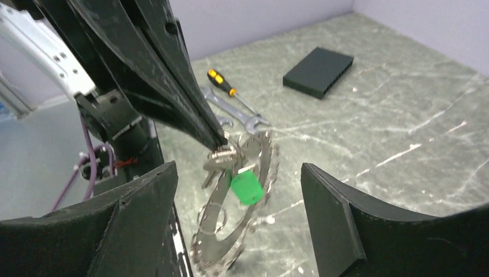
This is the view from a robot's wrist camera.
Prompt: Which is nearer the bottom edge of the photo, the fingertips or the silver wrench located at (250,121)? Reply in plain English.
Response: The fingertips are closer to the bottom edge than the silver wrench located at (250,121).

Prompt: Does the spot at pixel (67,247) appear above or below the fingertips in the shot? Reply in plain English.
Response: The spot at pixel (67,247) appears below the fingertips in the shot.

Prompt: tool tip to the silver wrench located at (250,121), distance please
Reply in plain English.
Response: Looks like 0.366 m.

